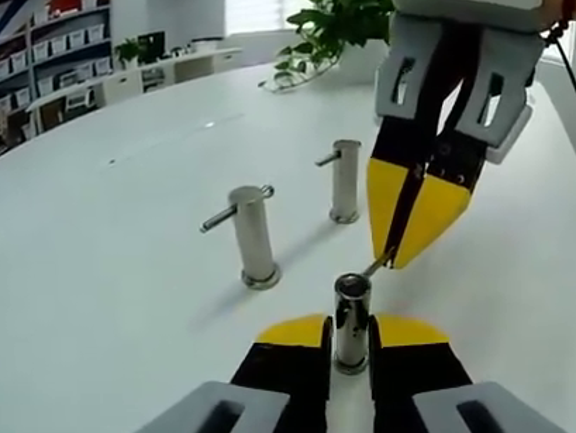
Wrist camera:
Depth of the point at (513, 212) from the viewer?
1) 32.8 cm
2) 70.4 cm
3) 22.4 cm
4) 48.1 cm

3

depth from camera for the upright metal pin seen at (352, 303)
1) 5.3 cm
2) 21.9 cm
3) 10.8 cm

3

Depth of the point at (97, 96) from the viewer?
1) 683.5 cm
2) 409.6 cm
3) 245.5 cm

3

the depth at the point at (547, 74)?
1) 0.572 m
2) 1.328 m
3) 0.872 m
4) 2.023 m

2

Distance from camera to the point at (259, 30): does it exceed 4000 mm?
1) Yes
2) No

2

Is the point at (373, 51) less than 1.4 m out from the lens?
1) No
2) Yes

2

